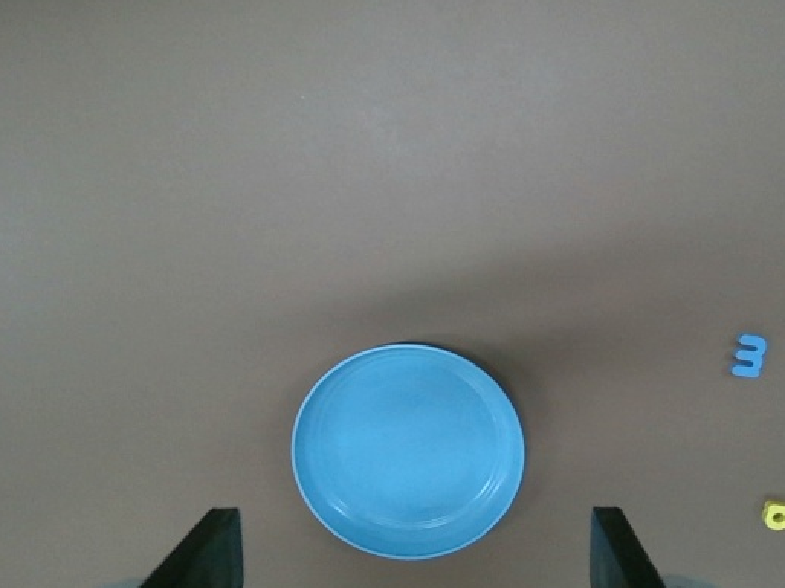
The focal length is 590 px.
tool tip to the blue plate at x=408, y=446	14 inches.
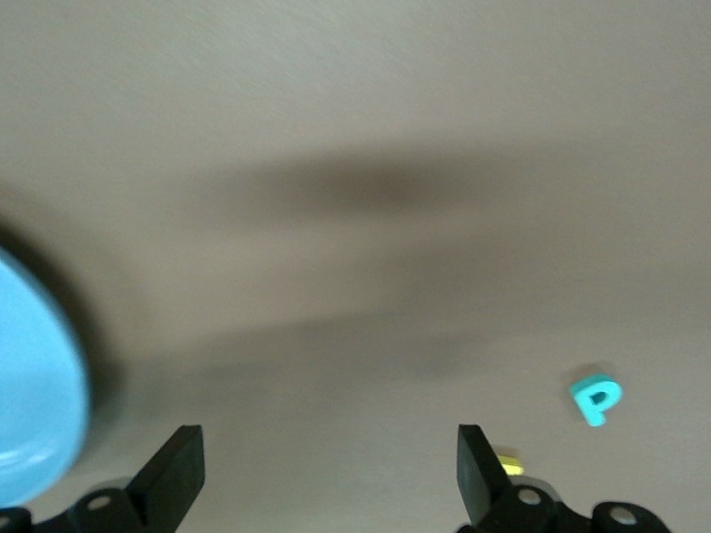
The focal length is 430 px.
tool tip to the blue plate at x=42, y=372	7 inches.
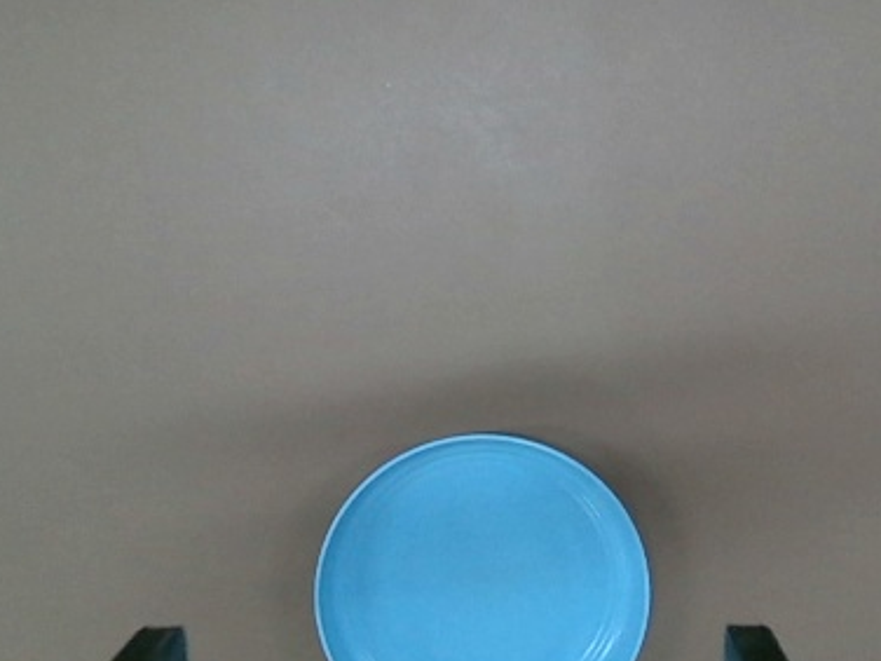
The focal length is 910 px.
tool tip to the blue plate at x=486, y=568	16 inches.
